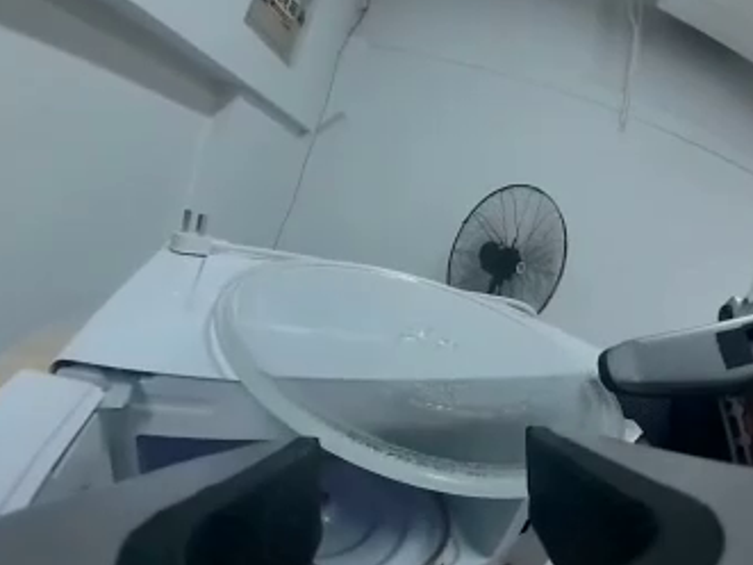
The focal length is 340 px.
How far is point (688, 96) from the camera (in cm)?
174.0
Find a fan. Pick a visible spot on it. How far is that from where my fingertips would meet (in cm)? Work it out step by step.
Where the fingertips would meet: pixel (445, 417), depth ≈ 11.0 cm
Fan: pixel (510, 249), depth ≈ 165.8 cm
Forward = object depth − fingertip depth = 165.8 − 11.0 = 154.8 cm
Right of the fingertips ≈ 42.7 cm
Down from the fingertips ≈ -10.6 cm
Distance = √(forward² + right² + down²) = √(154.8² + 42.7² + (-10.6)²) = 160.9 cm
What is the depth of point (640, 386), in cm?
14.0
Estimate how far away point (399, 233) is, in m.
1.892
